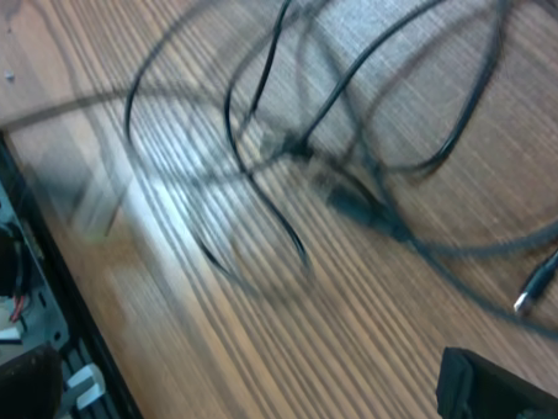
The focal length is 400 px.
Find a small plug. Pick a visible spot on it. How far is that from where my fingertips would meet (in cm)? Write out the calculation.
Where the fingertips would meet: pixel (255, 367), depth ~ 9.5 cm
Small plug: pixel (543, 275), depth ~ 18.3 cm
Forward = object depth - fingertip depth = 18.3 - 9.5 = 8.8 cm
Right of the fingertips ~ 13.3 cm
Down from the fingertips ~ -1.0 cm
Total distance = sqrt(forward**2 + right**2 + down**2) = sqrt(8.8**2 + 13.3**2 + (-1.0)**2) = 16.0 cm
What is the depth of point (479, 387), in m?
0.08
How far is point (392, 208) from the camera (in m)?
0.22
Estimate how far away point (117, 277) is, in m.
0.33
